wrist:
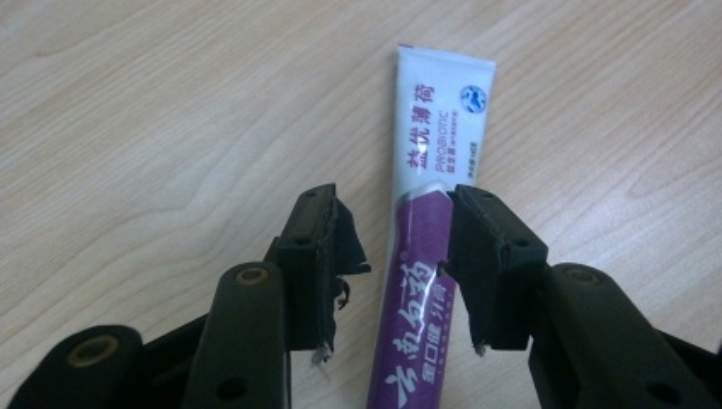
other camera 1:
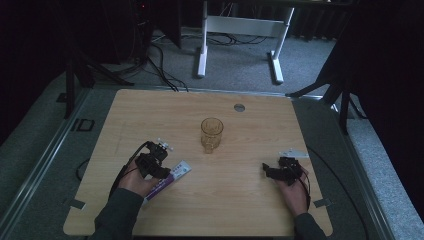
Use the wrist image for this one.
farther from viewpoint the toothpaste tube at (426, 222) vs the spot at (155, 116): the spot at (155, 116)
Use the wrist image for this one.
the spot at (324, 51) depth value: 17.8 centimetres
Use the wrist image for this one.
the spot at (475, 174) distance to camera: 15.9 centimetres
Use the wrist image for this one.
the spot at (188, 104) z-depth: 17.9 centimetres
